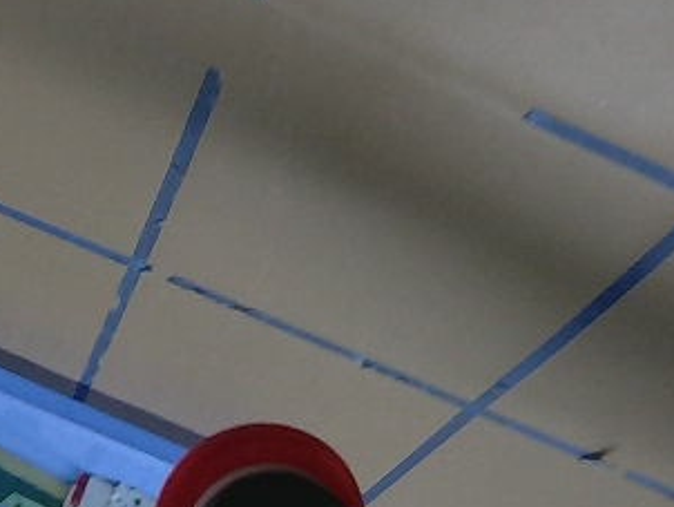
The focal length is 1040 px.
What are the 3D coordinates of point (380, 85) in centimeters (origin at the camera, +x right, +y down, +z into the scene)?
(2.0, -7.9, 48.9)

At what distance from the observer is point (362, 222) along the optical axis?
0.568 meters

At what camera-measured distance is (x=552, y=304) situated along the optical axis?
58.9cm

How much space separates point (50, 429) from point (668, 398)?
1.613ft

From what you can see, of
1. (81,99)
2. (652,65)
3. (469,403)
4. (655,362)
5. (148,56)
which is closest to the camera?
(652,65)

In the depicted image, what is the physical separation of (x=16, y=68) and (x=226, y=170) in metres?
0.123

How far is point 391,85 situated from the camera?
48.8 centimetres

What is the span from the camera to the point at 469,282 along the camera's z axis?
1.931 ft

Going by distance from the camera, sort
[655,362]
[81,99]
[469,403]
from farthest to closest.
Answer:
[469,403], [655,362], [81,99]

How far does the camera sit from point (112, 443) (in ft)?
2.675

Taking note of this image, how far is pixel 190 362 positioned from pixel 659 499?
13.04 inches

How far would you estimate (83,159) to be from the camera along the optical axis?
0.577 m

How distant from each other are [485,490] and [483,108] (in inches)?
14.80

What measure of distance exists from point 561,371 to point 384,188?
17.7 centimetres

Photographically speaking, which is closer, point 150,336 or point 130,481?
point 150,336

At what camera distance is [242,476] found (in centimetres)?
18.4

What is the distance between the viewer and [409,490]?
80.1 centimetres

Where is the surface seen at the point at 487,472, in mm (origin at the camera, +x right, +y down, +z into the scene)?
(106, 155, 753)

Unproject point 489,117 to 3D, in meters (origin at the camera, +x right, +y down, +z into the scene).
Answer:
(0.071, -0.063, 0.491)

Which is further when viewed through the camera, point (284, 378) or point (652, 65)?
point (284, 378)

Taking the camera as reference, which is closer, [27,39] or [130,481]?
[27,39]

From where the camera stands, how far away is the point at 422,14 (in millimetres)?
452

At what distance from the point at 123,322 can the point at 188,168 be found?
0.593 feet
